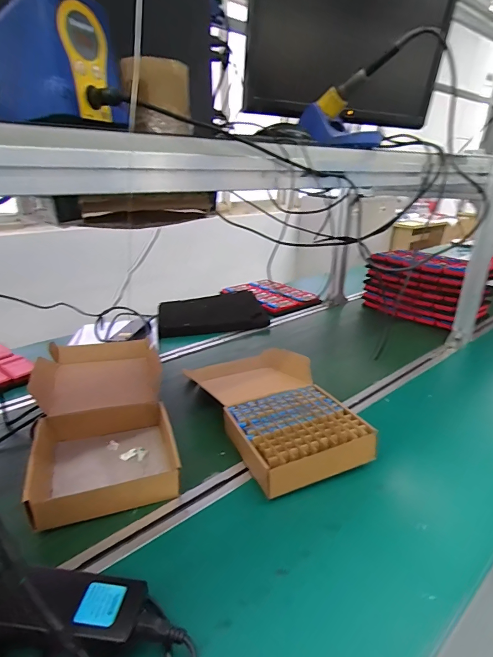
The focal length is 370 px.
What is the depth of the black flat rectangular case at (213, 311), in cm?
120.0
